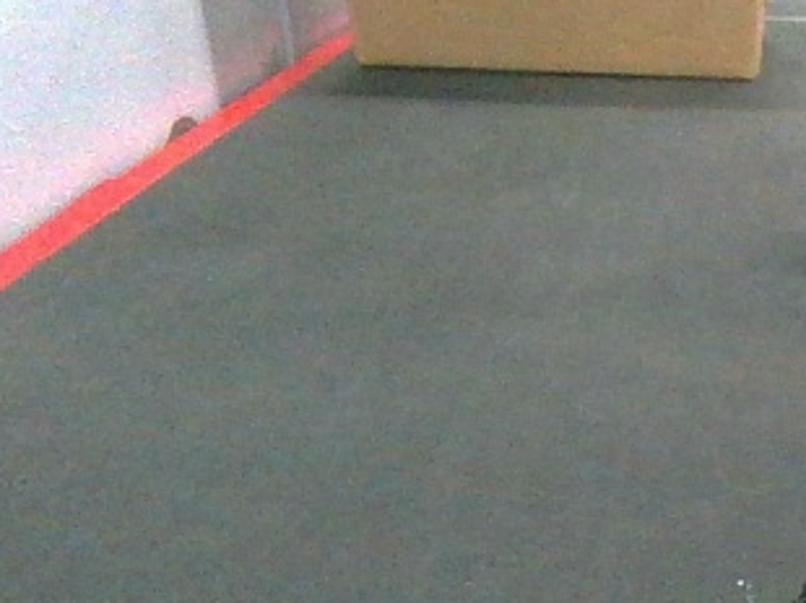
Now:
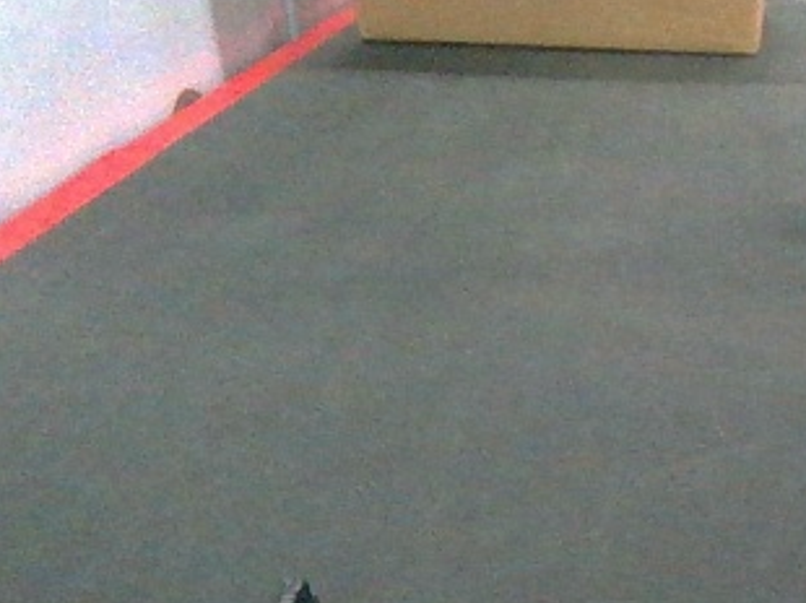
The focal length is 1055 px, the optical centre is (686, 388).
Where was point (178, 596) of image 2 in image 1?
out of view
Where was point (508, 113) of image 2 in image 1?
[506, 140]
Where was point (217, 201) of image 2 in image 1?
[210, 233]
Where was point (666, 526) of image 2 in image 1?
[666, 576]
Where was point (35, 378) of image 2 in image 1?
[21, 419]
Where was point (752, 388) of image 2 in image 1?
[754, 428]
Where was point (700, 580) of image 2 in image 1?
out of view
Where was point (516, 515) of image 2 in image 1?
[511, 565]
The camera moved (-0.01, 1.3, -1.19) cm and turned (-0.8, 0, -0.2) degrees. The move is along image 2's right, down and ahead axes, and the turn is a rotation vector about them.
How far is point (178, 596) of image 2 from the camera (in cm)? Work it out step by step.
In image 1: out of view, so can't triangulate
Depth ≈ 41.6 cm
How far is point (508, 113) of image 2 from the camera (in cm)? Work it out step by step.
In image 1: (506, 140)
Lens distortion: small
With the camera's turn undone = (506, 140) rotated by (0.8, 0, 0.2) degrees = (506, 124)
Disparity in y = 124 - 113 = 11 px
Pixels from centre = 124 - 388 = -264 px
Depth = (focal length × move down - pixels from centre × move ahead) / disparity = (1055 × 1.3 - (-264) × (-1.19)) / 11 = (1371.5 - 314.16) / 11 = 1057.34 / 11 = 96.1 cm
